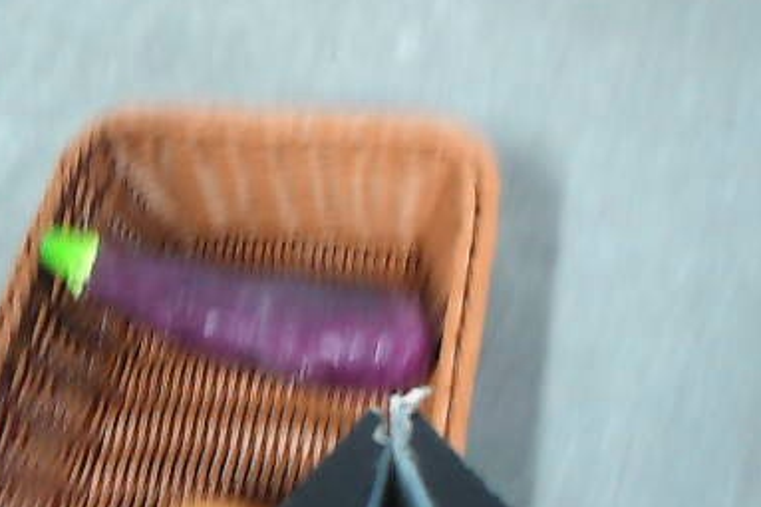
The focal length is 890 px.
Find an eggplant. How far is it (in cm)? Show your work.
Position in the image: (322, 333)
Edge pixels: (63, 279), (433, 352)
Size in pixels = √((433 - 63)² + (352 - 279)²) = 377 px
True size ≈ 15.0 cm
Depth = focal length · true size / size in pixels = 890 · 15.0 / 377 = 35.4 cm
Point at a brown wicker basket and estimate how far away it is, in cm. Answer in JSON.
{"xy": [90, 428], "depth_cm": 37.2}
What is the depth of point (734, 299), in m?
0.38
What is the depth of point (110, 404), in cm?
37.9
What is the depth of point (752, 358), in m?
0.37
